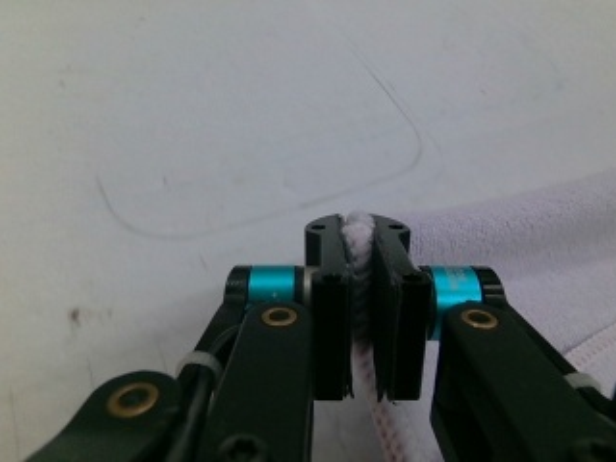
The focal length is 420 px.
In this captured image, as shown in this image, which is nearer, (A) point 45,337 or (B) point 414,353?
(B) point 414,353

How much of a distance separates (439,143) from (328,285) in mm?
149

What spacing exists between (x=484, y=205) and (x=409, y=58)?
4.39 inches

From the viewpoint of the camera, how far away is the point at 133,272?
14.0cm

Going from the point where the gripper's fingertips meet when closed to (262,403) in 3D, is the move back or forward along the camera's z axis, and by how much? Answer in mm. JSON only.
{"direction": "back", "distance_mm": 61}

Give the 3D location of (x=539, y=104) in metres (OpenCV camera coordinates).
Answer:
(0.135, -0.073, 0.240)

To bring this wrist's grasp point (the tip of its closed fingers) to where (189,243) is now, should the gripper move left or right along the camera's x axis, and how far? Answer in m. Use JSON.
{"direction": "left", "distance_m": 0.053}

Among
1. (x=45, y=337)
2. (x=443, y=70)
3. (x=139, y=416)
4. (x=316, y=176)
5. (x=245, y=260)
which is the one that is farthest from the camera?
(x=443, y=70)

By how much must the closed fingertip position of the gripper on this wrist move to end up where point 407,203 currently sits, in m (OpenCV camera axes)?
(0.032, -0.019, 0.065)

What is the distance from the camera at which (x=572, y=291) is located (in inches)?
6.67

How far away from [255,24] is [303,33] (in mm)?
27

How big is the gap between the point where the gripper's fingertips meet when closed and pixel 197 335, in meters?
0.055

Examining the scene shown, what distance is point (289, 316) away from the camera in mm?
71

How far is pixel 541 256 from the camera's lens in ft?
0.570

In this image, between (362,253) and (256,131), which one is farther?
(256,131)

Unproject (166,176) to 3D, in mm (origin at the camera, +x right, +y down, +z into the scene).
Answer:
(-55, -22, 164)

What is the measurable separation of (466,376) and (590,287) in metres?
0.144

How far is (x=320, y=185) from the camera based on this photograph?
0.175m

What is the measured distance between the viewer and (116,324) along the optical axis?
12.9 cm

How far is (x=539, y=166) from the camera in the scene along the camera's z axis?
20.9cm

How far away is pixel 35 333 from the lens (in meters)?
0.124

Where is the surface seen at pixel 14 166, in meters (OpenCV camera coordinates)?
(-0.109, -0.024, 0.155)

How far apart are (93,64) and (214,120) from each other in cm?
6.4

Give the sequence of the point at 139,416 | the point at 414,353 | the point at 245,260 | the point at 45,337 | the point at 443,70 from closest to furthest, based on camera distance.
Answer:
the point at 139,416
the point at 414,353
the point at 45,337
the point at 245,260
the point at 443,70

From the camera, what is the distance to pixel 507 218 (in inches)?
6.68

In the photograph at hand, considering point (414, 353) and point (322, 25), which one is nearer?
point (414, 353)
